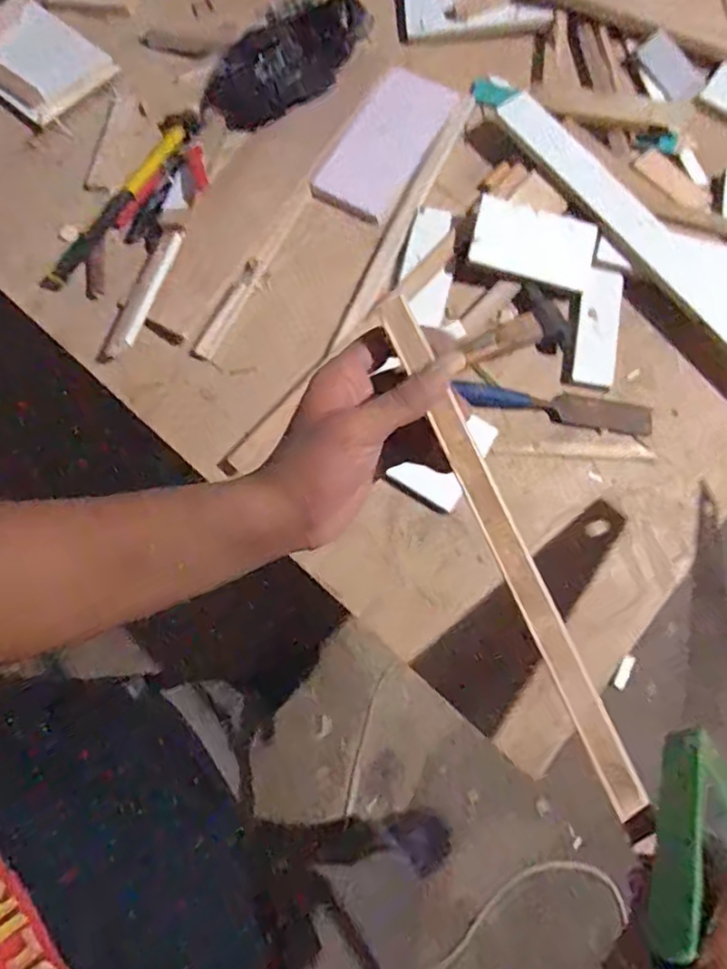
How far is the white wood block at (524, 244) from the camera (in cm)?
75.5
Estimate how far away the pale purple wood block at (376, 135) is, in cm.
82.1
